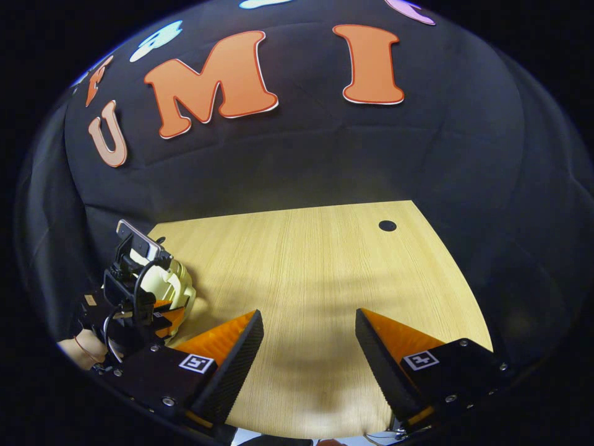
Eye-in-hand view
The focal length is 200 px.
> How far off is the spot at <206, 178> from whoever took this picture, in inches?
23.4 in
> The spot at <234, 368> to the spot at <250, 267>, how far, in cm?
45.5 cm
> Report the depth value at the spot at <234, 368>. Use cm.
7.3 cm
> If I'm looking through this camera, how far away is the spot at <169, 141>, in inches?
18.6 in
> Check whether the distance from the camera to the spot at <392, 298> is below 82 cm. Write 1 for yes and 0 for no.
1
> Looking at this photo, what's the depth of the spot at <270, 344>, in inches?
12.6 in
